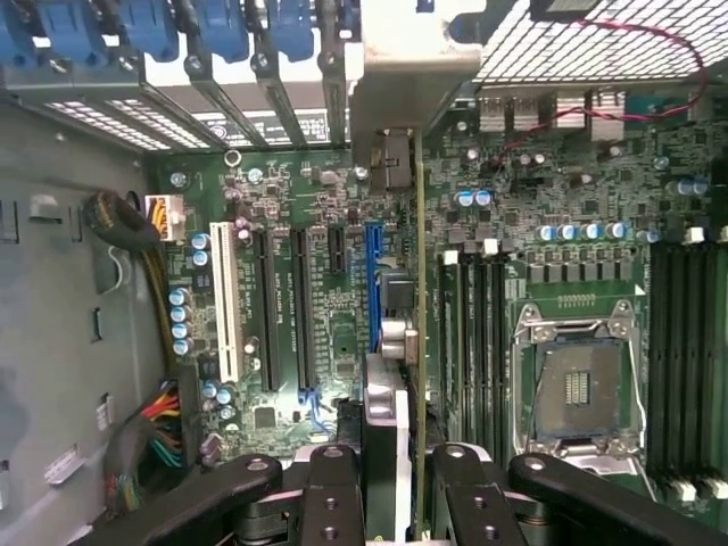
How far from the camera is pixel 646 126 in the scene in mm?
250

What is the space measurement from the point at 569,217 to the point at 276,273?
0.551ft

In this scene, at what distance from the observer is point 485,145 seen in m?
0.246

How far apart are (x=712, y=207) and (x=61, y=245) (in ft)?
1.083

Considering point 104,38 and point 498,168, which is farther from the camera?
point 498,168

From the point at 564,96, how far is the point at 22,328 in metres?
0.249

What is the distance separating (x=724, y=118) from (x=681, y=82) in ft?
0.161

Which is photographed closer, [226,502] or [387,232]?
[226,502]

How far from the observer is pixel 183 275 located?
0.810 ft

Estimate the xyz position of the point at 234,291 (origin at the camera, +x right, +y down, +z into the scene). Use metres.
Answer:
(-0.069, 0.007, 0.241)

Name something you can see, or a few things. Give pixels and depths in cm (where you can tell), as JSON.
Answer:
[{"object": "gpu", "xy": [416, 284]}, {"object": "socket", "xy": [575, 386], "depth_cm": 26.1}]

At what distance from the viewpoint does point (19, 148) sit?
0.149 metres

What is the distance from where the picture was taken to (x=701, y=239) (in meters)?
0.238

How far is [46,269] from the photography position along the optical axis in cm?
16.1

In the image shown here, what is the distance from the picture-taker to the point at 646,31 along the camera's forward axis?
14.7cm

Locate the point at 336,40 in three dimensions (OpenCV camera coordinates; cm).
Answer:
(-0.8, -7.2, 13.5)

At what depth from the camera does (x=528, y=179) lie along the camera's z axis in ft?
0.784

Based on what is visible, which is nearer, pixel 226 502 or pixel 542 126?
pixel 226 502
